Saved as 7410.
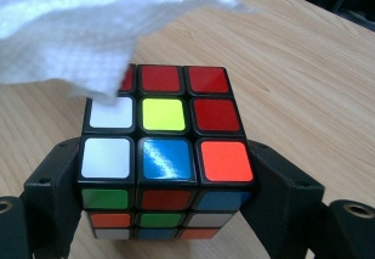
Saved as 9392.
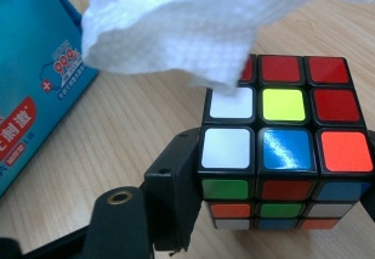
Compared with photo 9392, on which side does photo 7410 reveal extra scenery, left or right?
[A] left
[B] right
B
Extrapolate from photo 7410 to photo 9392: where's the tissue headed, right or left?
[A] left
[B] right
B
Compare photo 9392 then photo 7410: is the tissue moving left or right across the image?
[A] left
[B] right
A
